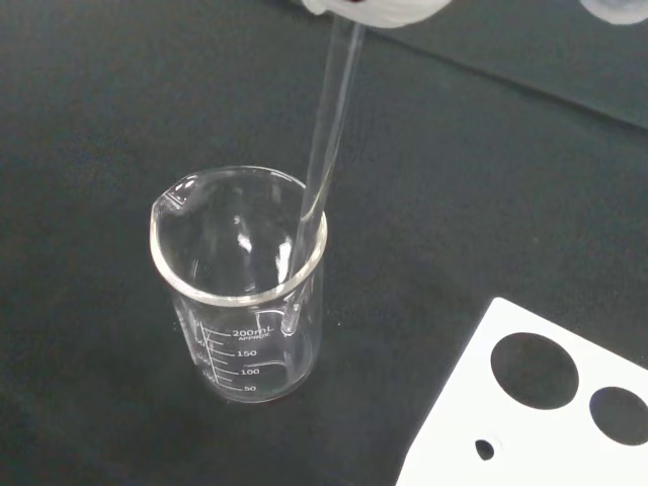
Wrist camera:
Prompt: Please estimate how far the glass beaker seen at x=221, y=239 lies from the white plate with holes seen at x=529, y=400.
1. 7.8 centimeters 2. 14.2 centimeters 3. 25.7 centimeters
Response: 2. 14.2 centimeters

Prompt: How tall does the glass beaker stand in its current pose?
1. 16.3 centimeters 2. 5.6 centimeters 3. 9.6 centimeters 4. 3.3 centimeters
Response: 3. 9.6 centimeters

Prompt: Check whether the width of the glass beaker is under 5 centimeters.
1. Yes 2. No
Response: 2. No

